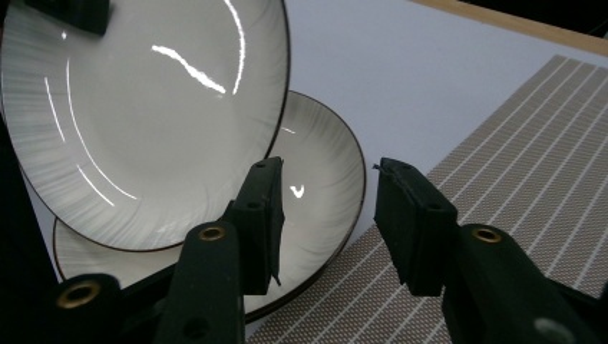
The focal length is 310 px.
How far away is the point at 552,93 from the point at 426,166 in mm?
158

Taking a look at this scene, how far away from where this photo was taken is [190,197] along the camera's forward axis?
0.568ft

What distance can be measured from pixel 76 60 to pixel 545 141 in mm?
335

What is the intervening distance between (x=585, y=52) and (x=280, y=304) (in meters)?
0.404

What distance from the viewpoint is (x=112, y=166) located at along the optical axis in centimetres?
18.8

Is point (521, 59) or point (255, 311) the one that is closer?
point (255, 311)

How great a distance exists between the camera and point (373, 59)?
0.340 m

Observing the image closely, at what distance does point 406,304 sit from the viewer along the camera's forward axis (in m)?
0.168

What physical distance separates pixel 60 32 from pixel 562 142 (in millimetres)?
354

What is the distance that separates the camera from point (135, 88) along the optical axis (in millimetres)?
183

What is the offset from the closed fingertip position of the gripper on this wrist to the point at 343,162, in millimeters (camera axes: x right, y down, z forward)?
(16, -12, 85)

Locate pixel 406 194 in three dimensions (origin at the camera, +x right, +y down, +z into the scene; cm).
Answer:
(2.7, 0.6, 8.3)

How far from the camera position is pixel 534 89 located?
287mm

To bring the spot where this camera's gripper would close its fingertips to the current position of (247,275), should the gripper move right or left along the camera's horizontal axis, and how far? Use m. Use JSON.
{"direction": "left", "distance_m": 0.023}

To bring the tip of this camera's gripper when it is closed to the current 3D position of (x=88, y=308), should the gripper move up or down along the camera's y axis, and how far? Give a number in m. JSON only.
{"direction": "down", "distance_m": 0.017}

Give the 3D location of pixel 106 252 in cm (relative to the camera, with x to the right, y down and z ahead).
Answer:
(-11.6, 4.8, 18.3)

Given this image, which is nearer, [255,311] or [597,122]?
[255,311]

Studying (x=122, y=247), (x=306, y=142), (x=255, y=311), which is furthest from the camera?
(x=306, y=142)

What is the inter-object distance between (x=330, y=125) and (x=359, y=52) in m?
0.178

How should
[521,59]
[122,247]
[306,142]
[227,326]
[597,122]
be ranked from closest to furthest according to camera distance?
[227,326] < [122,247] < [306,142] < [597,122] < [521,59]

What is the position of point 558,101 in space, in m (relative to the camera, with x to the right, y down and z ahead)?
(0.226, -0.063, 0.274)

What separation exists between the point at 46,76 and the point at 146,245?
0.121 m

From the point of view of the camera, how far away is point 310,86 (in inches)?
12.26

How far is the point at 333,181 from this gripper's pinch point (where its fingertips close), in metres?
0.087

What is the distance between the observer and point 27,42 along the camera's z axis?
0.596ft

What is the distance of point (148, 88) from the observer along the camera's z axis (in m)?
0.180

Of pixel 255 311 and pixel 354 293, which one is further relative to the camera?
pixel 354 293
